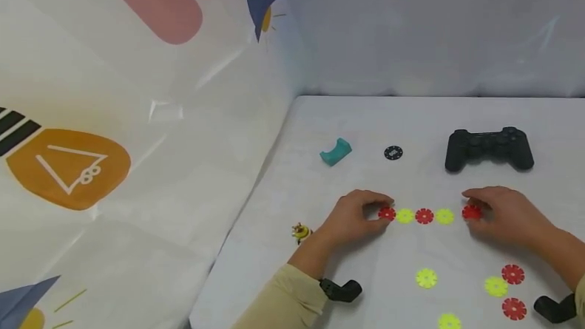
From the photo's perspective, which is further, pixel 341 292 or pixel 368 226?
pixel 368 226

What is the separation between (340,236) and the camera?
0.540 m

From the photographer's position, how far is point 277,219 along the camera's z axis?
678 millimetres

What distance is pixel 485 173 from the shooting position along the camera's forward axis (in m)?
0.574

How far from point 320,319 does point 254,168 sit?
1.144ft

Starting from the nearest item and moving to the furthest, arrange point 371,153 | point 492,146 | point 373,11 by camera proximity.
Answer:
point 492,146, point 373,11, point 371,153

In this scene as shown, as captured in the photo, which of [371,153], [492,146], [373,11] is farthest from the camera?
[371,153]

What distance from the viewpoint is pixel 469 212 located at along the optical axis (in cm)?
52.9

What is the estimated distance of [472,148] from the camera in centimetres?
56.5

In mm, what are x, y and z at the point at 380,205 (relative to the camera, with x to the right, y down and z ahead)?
(157, 84, 593)

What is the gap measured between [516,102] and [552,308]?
1.501ft

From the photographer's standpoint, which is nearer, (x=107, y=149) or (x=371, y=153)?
(x=107, y=149)

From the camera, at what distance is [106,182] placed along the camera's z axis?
489 mm

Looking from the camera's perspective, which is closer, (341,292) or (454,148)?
(341,292)

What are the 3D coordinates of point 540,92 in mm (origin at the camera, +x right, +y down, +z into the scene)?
(519, -171, 627)

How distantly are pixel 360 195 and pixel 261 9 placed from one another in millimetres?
406

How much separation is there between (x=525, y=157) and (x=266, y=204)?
1.655 ft

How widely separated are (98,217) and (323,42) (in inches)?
20.70

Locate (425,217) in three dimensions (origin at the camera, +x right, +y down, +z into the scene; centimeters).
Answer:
(23.4, 10.5, 56.8)

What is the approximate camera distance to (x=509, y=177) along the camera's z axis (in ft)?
1.802

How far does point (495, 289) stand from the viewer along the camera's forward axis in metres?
0.458

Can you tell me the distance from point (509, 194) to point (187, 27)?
0.530m

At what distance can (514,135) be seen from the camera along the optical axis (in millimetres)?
548
